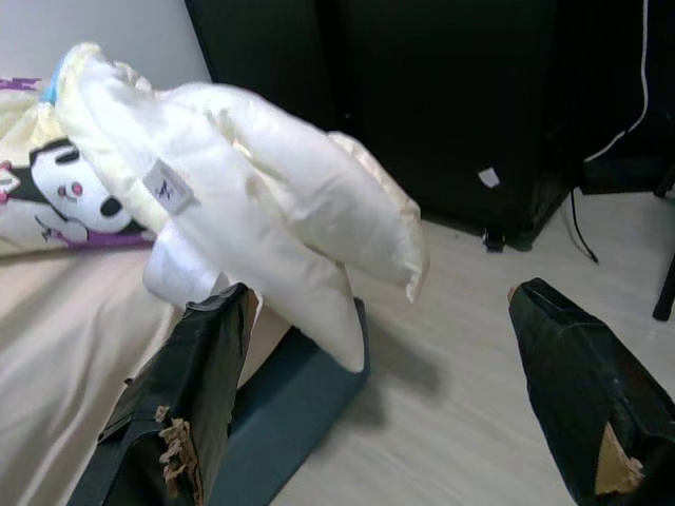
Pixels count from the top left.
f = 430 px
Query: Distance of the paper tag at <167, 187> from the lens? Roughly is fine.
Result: 36 cm
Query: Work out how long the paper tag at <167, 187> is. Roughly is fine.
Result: 4 cm
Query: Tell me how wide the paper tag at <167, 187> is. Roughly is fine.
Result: 3 cm
